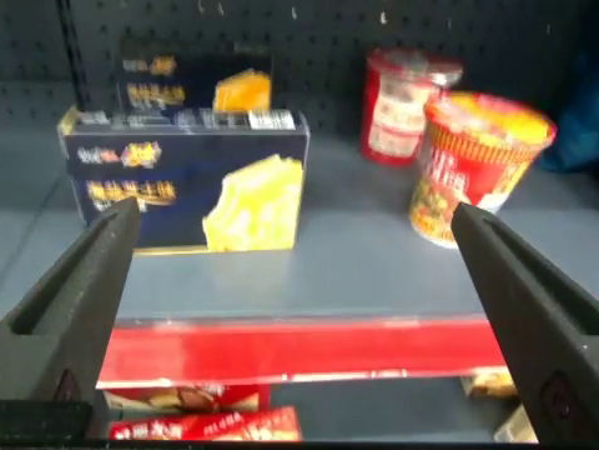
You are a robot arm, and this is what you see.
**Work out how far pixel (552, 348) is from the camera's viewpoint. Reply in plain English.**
The range from the camera to pixel (552, 348) is 0.084 m.

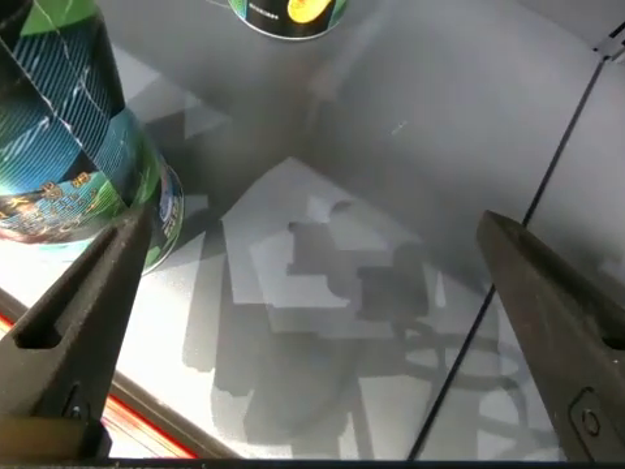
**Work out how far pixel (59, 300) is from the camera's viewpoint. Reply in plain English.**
The range from the camera to pixel (59, 300) is 0.083 m.

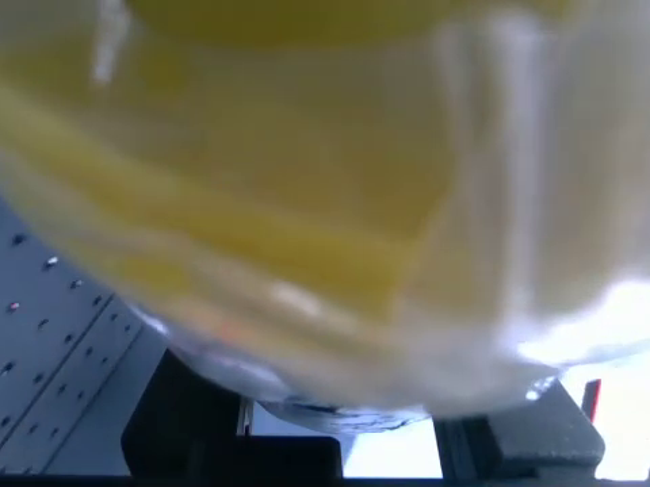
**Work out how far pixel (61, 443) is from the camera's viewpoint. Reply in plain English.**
The range from the camera to pixel (61, 443) is 0.266 m.

